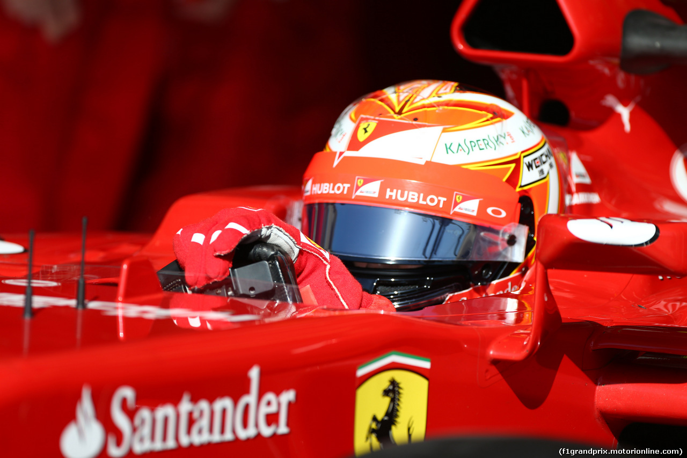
Could you tell me the width of the racing helmet at (431, 190) in metres? Leave out the unit.
0.27
Distance from camera: which is greater, the racing helmet at (431, 190) or the steering wheel?
racing helmet
The driver's red glove — depth in metres? Leave out the unit.
1.15
